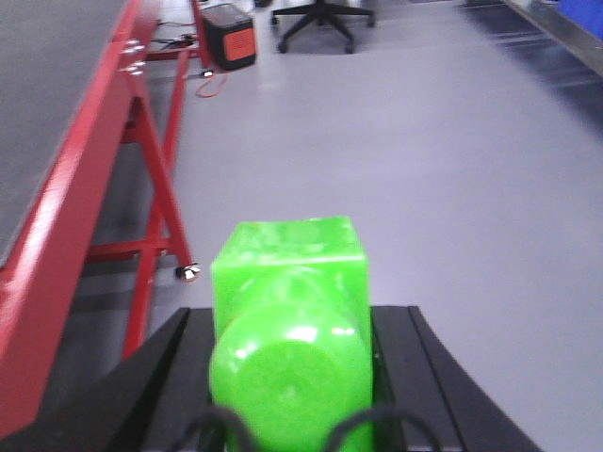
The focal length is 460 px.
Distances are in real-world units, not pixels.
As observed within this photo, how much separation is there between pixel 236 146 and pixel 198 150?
0.539 feet

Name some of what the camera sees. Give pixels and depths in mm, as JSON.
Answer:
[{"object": "bright green block", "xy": [289, 282], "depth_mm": 95}]

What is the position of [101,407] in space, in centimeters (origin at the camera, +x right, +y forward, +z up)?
(-3.0, 7.6, -3.2)

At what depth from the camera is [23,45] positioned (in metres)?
1.01

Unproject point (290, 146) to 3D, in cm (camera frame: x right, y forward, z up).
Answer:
(0.7, 201.6, 25.7)

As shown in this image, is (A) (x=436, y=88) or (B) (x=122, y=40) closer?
(B) (x=122, y=40)

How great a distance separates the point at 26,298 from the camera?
493mm

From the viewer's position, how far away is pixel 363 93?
2.30m

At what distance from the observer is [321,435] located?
84 millimetres

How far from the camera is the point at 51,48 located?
99.1cm

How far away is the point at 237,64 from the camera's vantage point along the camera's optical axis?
100.12 inches

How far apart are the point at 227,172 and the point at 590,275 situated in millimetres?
1308

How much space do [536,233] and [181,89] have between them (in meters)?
1.58

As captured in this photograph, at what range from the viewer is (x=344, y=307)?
0.09 metres

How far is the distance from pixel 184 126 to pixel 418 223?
1172mm

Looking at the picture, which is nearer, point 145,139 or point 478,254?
point 145,139

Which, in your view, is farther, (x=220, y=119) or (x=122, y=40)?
(x=220, y=119)

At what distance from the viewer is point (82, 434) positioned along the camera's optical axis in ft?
0.22
